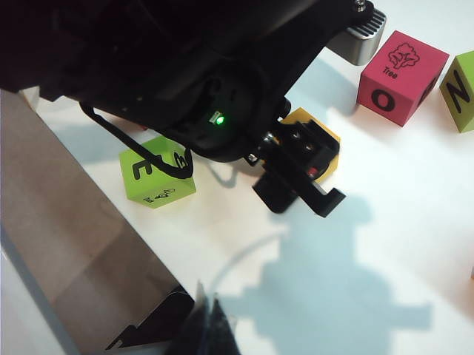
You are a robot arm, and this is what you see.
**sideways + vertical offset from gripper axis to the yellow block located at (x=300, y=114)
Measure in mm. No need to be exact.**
right 54 millimetres, then down 22 millimetres

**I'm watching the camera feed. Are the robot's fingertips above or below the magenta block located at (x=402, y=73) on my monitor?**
below

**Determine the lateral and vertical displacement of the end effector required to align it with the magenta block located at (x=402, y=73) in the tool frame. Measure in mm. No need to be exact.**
right 138 millimetres, then up 8 millimetres

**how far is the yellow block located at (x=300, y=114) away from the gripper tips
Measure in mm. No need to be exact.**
roughly 216 millimetres

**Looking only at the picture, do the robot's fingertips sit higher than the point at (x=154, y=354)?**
yes

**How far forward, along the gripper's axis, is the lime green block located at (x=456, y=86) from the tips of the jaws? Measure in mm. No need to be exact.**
roughly 228 millimetres

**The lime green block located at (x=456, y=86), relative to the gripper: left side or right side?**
right

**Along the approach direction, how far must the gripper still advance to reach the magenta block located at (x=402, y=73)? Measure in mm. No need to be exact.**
roughly 225 millimetres

